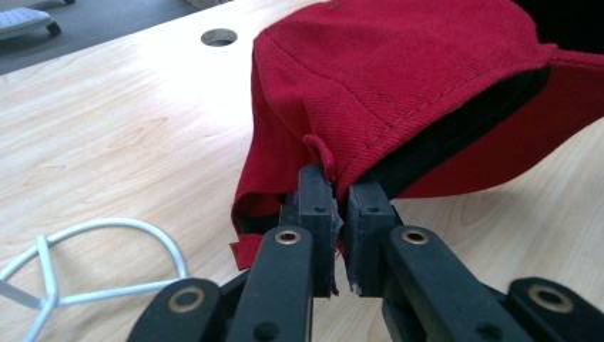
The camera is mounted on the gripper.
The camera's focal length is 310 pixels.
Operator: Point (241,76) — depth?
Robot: Somewhere near 37.0cm.
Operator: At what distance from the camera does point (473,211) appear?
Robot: Looks like 26.0cm.
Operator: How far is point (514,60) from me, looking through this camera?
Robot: It's about 8.8cm away.
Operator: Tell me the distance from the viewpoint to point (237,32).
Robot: The depth is 43.5cm.
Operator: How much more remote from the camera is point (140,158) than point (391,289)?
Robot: That's about 21.0cm.
